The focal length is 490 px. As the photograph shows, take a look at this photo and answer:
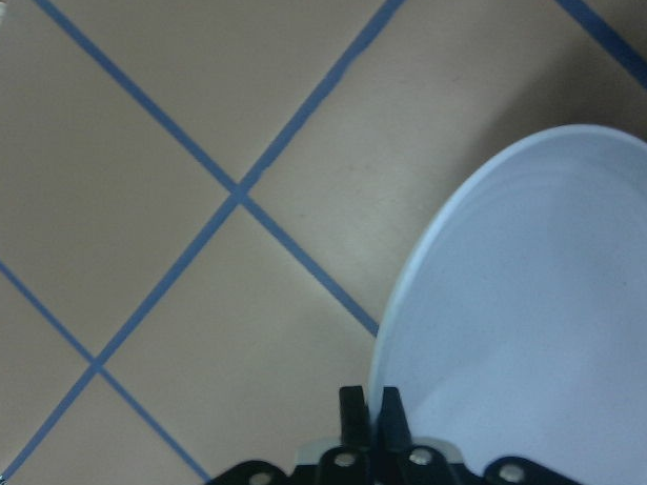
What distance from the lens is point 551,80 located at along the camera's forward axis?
288 mm

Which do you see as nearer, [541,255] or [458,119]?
[541,255]

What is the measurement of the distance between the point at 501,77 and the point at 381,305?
0.569ft

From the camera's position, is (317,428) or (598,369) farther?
(317,428)

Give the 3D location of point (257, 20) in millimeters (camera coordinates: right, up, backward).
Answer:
(-45, 151, -332)

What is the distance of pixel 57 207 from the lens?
0.428m

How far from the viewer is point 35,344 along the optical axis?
0.480 m

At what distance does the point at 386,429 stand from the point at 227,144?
0.278 metres

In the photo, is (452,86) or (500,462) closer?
(500,462)

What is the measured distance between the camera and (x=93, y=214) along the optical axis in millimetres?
418

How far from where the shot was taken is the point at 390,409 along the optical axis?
0.140 metres

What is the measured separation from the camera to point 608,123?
0.285 meters

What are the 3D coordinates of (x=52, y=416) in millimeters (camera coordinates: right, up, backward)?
(-275, -176, -498)

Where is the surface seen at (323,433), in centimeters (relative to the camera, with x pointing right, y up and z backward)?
(0.0, -15.9, -40.4)

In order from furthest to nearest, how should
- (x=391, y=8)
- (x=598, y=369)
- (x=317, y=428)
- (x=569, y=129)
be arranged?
(x=317, y=428) → (x=391, y=8) → (x=598, y=369) → (x=569, y=129)

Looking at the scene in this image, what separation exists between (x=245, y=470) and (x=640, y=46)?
0.984 ft

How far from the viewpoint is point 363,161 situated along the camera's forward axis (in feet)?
1.100

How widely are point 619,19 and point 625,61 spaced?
0.076ft

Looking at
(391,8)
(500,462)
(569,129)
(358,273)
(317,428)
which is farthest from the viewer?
(317,428)

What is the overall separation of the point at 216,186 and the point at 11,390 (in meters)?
0.339

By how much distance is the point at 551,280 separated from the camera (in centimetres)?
22.6

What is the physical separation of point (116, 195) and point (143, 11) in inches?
5.68

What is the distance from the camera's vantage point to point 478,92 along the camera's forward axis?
302 millimetres
